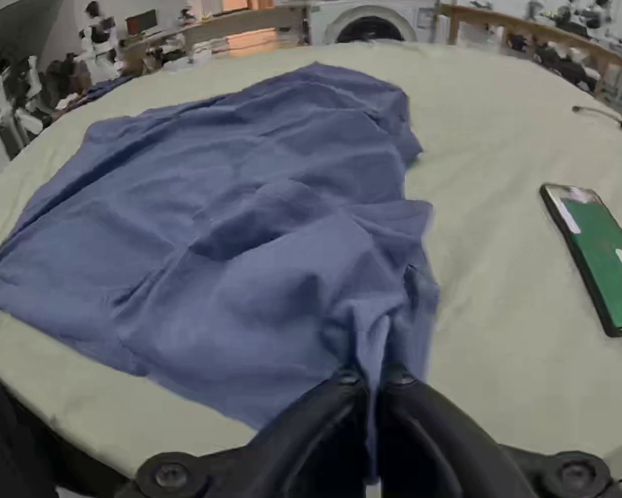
Operator: How far is the point at 427,401 from where the picture was taken, in cm?
Robot: 11
Operator: How far back from the lens is the point at 243,323, in cm?
Robot: 19
Operator: Determine the distance from the point at 455,266 to the point at 427,401. (in cm)
Robot: 10
Operator: Tell me the distance from the viewpoint to the point at 578,272. (in cm)
Robot: 15
